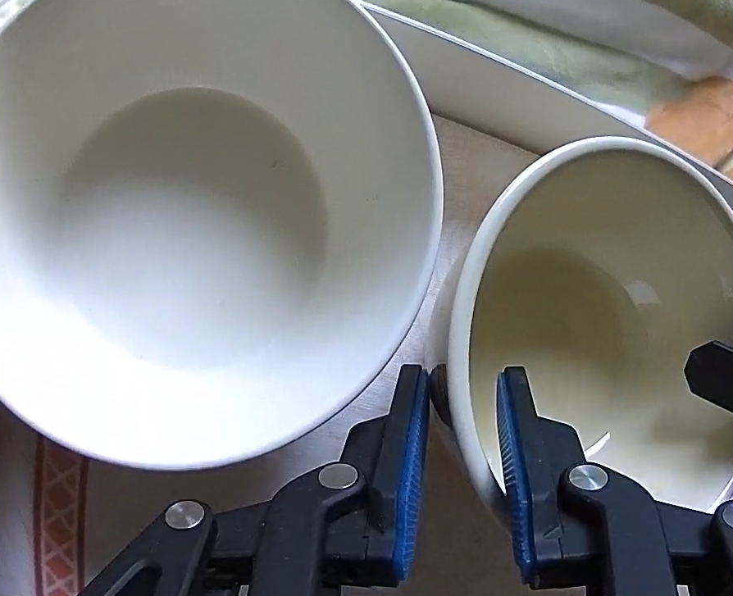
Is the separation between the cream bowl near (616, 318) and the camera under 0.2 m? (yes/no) Yes
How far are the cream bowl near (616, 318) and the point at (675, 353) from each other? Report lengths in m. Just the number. 0.025
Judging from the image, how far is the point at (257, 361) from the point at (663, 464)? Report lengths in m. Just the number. 0.128
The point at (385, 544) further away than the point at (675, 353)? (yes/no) No
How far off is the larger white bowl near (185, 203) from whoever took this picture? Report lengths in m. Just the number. 0.135
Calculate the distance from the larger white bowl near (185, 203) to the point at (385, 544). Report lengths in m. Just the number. 0.104
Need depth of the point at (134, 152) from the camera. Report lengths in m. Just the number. 0.129
